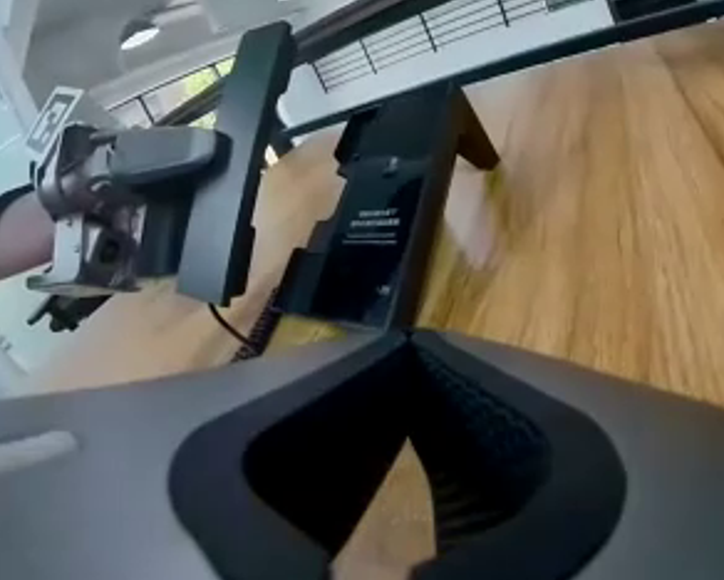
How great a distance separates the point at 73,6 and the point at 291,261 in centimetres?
575.7

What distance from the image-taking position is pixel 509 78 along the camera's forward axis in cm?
49.4

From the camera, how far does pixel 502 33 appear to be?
4268mm

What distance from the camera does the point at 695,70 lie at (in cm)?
24.7

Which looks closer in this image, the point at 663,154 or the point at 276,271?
the point at 663,154

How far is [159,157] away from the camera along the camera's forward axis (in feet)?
0.719

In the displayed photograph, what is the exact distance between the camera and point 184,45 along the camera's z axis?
4456mm

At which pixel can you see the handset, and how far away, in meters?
(251, 154), 0.209 meters

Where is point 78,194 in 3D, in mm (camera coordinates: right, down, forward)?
(-204, -52, 236)

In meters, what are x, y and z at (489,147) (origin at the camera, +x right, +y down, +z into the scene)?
(0.112, -0.120, 0.300)

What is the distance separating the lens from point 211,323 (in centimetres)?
35.2

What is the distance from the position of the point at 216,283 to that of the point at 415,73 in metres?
5.912

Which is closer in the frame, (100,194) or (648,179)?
(648,179)

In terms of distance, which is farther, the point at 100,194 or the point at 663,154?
the point at 100,194

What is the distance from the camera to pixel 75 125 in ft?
0.736

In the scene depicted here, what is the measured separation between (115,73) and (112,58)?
0.213 metres

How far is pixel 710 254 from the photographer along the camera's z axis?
14.9cm

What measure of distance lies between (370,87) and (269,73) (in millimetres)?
6214
